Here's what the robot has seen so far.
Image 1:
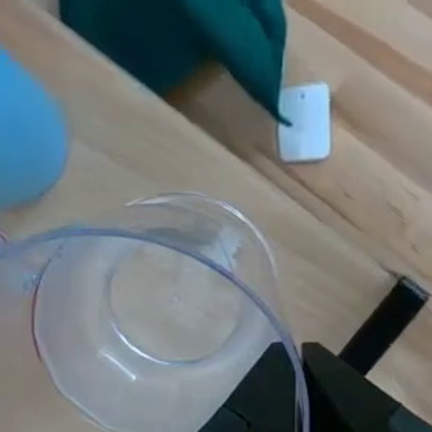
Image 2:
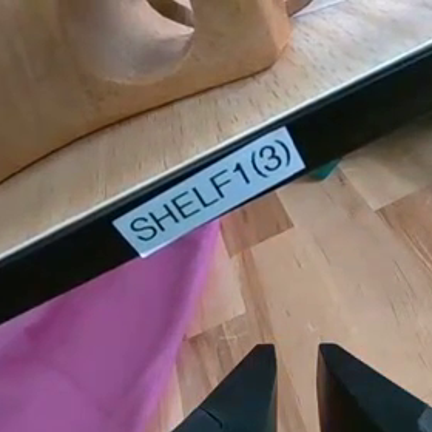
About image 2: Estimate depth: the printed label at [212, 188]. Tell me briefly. Looks like 83 mm.
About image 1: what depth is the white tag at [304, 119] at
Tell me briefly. About 336 mm from the camera.
